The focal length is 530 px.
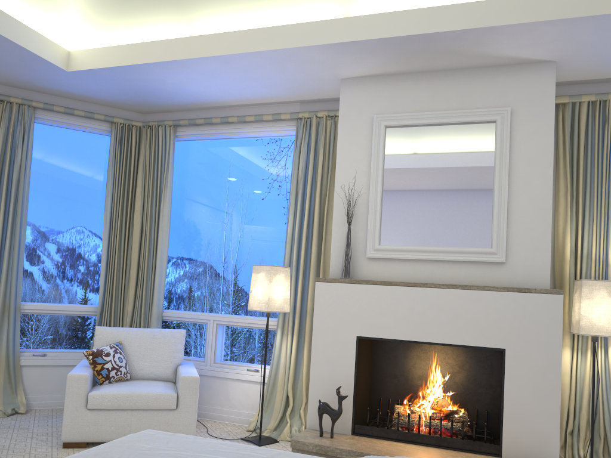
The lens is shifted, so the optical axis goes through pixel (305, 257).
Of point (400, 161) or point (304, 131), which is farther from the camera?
point (304, 131)

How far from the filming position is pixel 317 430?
131 inches

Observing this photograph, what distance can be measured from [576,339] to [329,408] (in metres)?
1.59

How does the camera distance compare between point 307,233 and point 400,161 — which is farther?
point 307,233

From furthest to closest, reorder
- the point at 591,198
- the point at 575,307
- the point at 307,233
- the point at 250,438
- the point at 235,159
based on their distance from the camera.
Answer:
the point at 235,159 → the point at 307,233 → the point at 250,438 → the point at 591,198 → the point at 575,307

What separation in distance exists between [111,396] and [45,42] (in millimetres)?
2403

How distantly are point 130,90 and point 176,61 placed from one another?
766 millimetres

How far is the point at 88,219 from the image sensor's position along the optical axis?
174 inches

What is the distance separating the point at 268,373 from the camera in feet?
13.1

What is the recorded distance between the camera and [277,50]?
10.6ft

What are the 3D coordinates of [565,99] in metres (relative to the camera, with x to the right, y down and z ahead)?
(1.68, -1.01, 3.40)

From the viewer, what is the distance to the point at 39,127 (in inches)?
169

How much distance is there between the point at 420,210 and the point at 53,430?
2846 mm

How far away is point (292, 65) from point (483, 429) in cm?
268

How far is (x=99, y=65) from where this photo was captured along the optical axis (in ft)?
12.1

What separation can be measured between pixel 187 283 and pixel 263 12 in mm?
2179

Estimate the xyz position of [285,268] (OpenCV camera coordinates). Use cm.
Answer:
(-14, 7, 368)

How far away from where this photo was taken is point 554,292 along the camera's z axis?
2956 millimetres

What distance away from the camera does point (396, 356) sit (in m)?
3.66

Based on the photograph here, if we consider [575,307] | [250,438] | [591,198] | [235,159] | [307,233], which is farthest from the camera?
[235,159]

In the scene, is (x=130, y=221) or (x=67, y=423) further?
(x=130, y=221)

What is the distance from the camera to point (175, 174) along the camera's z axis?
4529 millimetres

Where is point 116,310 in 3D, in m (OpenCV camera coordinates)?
(-1.58, 0.44, 4.41)
